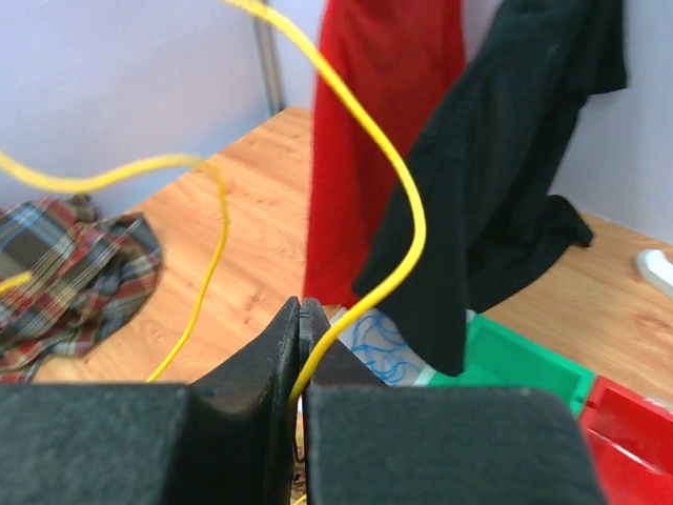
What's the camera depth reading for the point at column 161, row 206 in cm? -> 76.5 cm.
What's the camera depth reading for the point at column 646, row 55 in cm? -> 52.0 cm.
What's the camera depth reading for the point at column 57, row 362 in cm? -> 56.5 cm.
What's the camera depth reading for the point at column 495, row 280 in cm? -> 59.2 cm.
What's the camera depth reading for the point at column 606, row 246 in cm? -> 63.7 cm.
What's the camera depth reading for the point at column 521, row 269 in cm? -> 60.5 cm.
